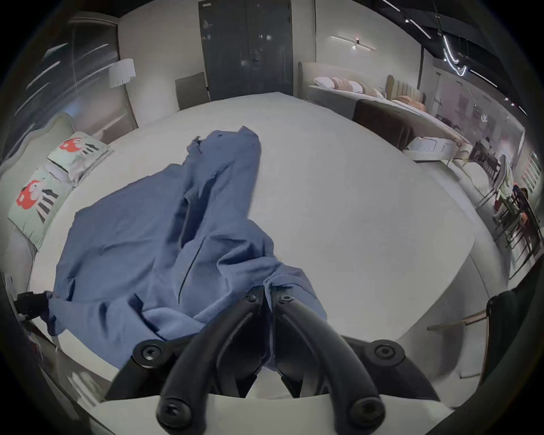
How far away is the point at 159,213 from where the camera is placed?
212mm

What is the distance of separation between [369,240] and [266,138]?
330mm

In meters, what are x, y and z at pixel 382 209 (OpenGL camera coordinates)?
(0.170, 0.014, -0.210)

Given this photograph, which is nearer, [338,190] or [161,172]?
[338,190]

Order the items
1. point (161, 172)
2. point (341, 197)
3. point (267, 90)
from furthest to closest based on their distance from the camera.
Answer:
point (267, 90)
point (161, 172)
point (341, 197)

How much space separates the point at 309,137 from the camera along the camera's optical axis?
0.375 metres

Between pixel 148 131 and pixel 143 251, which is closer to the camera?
pixel 143 251

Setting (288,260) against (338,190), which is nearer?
(288,260)

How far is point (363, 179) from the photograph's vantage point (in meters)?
0.258

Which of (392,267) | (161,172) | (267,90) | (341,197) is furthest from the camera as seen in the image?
(267,90)

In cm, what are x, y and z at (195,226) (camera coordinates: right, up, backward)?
(-10.1, -1.1, -19.8)

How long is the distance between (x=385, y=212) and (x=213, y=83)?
2.922 meters

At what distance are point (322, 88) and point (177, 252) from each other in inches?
107.05

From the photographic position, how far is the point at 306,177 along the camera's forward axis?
10.18 inches

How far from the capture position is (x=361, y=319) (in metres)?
0.120

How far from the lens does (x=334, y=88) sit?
1826 millimetres

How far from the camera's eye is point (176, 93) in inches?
51.07

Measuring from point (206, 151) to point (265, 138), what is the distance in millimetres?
149

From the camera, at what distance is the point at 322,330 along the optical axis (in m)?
0.060

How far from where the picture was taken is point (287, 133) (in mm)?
393

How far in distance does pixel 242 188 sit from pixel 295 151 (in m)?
0.157

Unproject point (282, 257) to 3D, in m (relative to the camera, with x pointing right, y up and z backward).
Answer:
(0.011, -0.041, -0.170)

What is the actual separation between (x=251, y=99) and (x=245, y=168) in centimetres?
93.1
